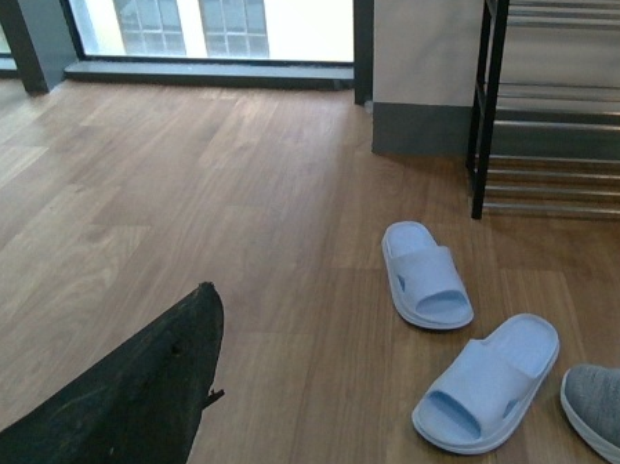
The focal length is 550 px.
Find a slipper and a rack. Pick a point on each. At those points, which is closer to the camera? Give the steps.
Slipper: at (470, 410), depth ≈ 57.6 cm
Rack: at (512, 182), depth ≈ 101.2 cm
Compare the depths: 57.6 < 101.2
Closer: slipper
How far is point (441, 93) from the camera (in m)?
1.01
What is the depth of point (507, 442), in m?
0.61
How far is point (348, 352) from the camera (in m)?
0.72
